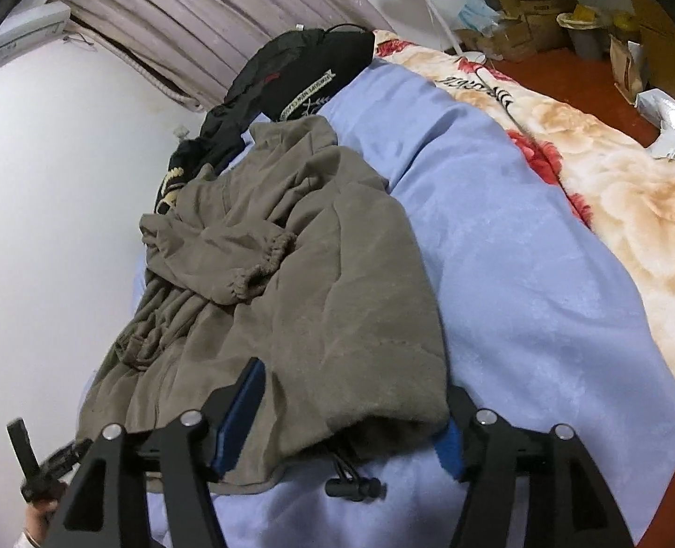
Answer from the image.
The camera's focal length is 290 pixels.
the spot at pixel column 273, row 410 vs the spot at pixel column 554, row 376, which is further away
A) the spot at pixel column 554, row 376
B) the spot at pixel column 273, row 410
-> B)
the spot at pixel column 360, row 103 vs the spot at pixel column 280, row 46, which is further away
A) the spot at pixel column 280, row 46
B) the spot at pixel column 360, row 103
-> A)
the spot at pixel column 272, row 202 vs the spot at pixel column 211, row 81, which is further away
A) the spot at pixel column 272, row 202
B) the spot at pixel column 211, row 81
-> B)
